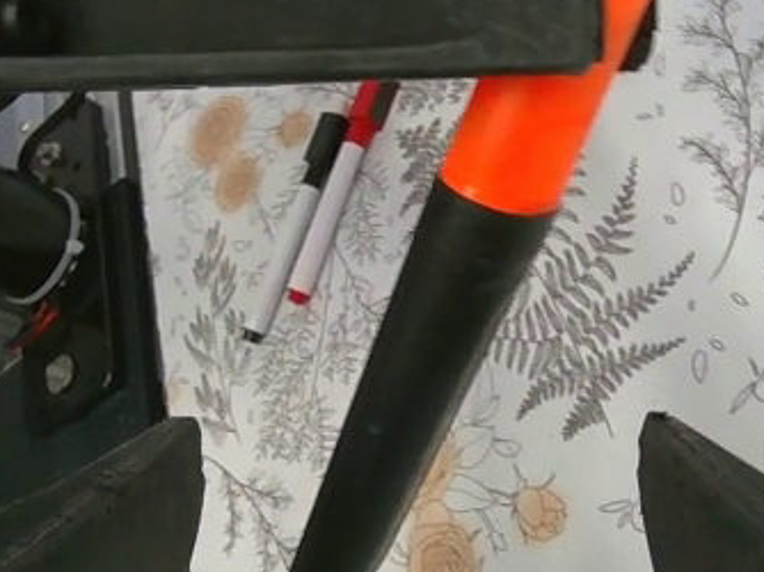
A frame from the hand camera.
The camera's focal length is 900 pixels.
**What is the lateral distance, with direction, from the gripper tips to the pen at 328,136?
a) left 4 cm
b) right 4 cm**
a) left 4 cm

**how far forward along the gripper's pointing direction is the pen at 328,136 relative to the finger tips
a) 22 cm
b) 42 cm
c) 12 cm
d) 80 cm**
a) 22 cm

